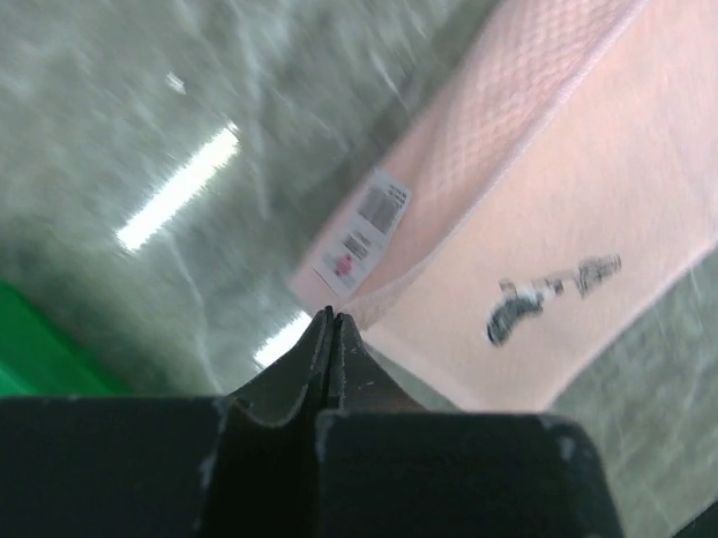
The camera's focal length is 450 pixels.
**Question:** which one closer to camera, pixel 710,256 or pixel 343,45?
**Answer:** Should be pixel 343,45.

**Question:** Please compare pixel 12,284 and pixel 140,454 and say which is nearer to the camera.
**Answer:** Pixel 140,454 is nearer.

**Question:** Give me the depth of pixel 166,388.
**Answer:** I'd say 22.4 cm.

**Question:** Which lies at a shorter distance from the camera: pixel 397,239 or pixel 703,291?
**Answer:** Should be pixel 397,239.

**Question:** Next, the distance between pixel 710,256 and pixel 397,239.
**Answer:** I'd say 20.0 cm.

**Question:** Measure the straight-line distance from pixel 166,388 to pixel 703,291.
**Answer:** Roughly 31.1 cm in a straight line.

